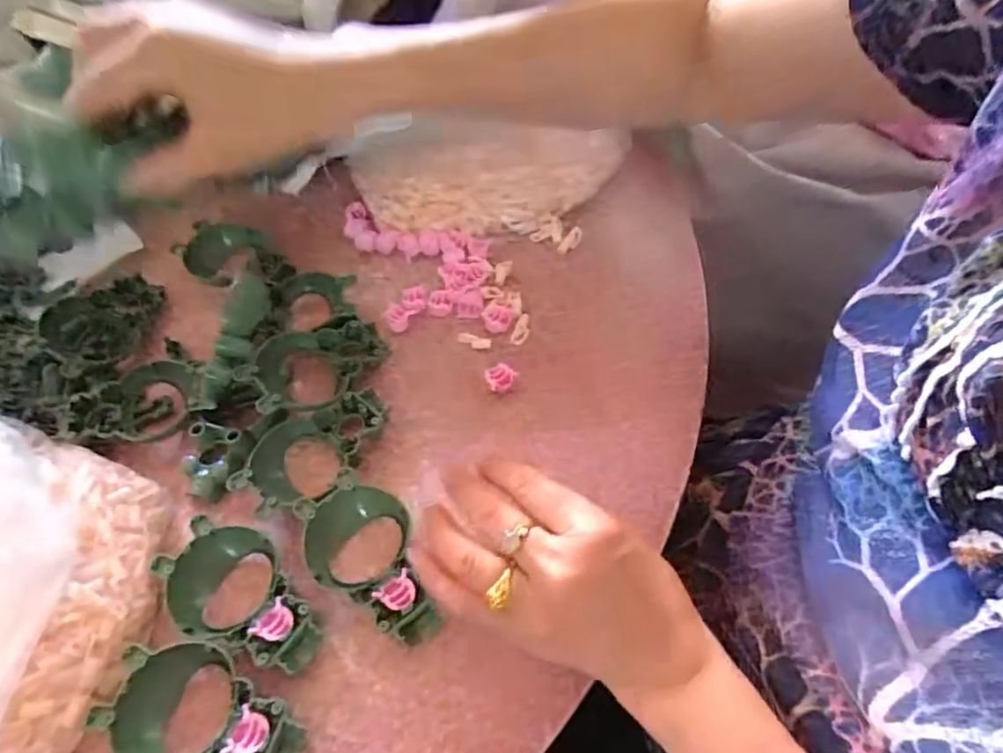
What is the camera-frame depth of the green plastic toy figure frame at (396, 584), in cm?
32.6
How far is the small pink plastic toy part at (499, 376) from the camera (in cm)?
39.6
